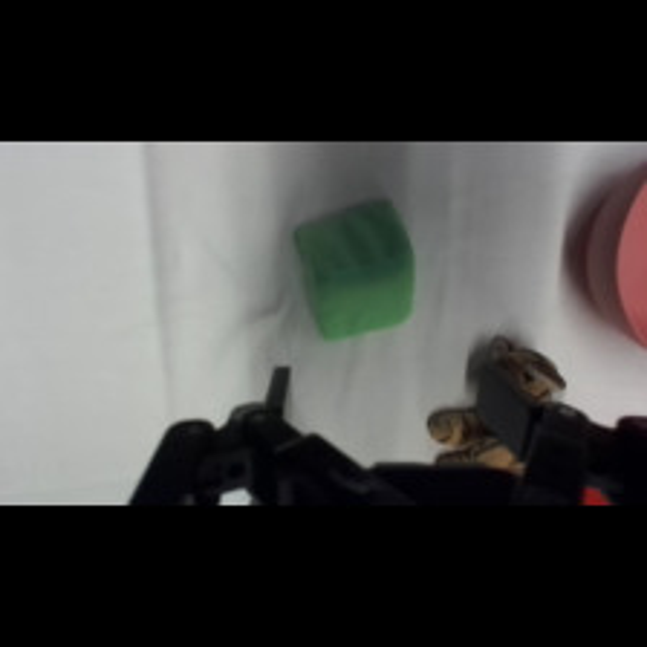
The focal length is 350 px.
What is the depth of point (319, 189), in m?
0.28
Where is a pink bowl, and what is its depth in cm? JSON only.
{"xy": [619, 252], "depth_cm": 24.0}
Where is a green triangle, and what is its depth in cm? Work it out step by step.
Pixel: (353, 270)
Opposite edges: (343, 210), (374, 331)
Size in the image = sqrt((374 - 343)^2 + (331 - 210)^2) = 125 px
Physical size ≈ 9.8 cm
Depth = focal length * physical size / size in the image = 350 * 9.8 / 125 = 27.4 cm
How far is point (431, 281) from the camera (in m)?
0.30
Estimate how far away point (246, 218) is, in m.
0.28
